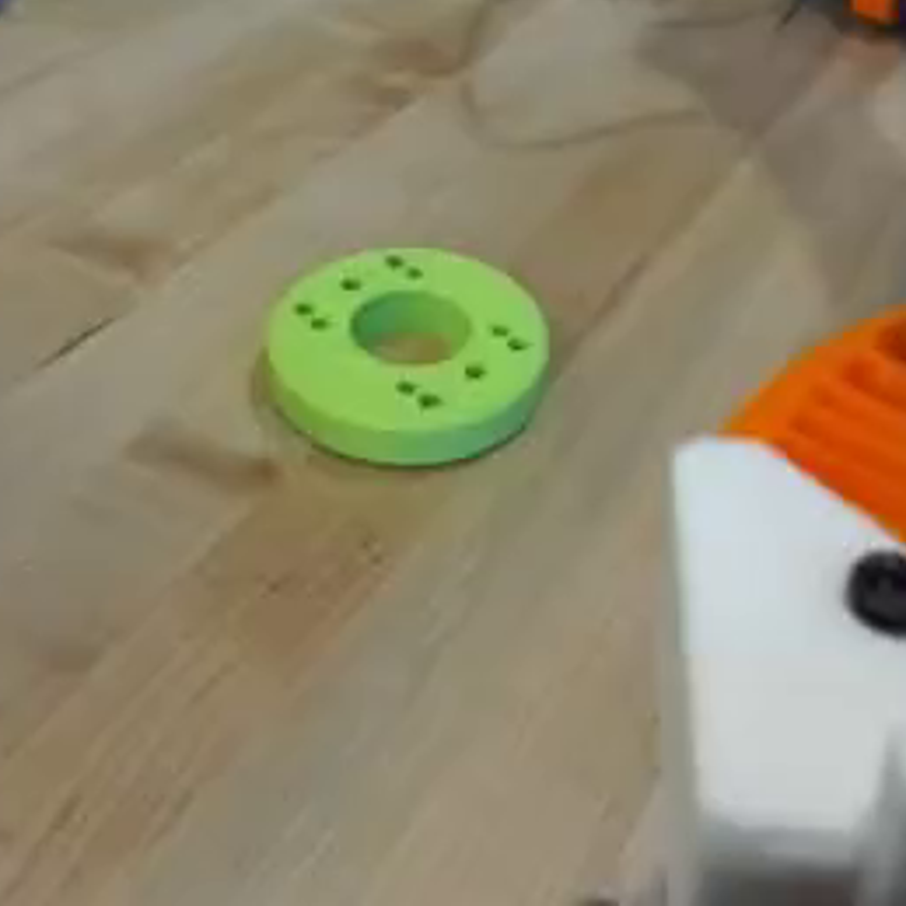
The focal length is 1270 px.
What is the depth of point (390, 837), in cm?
29.1
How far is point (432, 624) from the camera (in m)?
0.338
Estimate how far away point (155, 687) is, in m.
0.315
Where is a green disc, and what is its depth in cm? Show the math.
Position in the image: (404, 327)
Opposite edges: (267, 356), (547, 356)
Apparent span = 547 - 267 = 280 px
True span ~ 8.5 cm
Distance = focal length * true span / apparent span = 1270 * 8.5 / 280 = 38.6 cm
